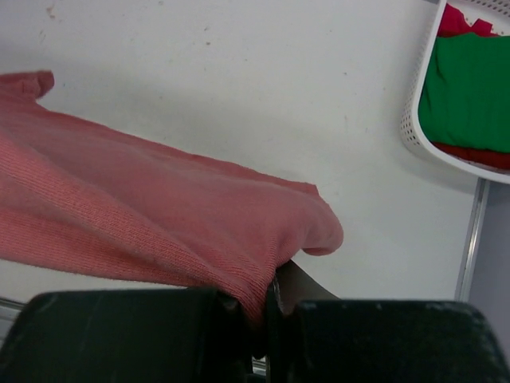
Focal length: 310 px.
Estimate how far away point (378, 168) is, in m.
0.551
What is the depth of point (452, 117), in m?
0.502
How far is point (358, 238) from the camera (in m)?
0.538
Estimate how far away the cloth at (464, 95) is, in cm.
53.2
